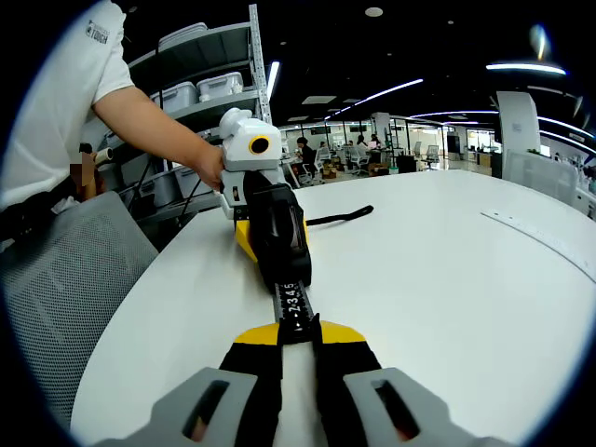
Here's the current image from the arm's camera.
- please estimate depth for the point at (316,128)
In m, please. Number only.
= 5.14
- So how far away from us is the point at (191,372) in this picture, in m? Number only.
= 0.09
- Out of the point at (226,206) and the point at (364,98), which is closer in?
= point at (226,206)
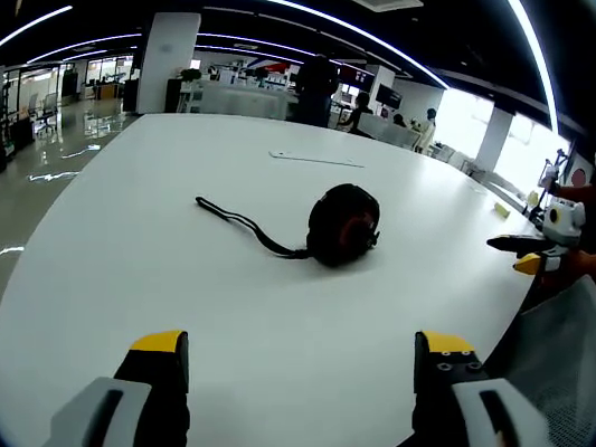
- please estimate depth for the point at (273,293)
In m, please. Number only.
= 0.22
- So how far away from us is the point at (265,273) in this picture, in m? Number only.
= 0.24
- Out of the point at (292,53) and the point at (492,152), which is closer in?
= point at (492,152)
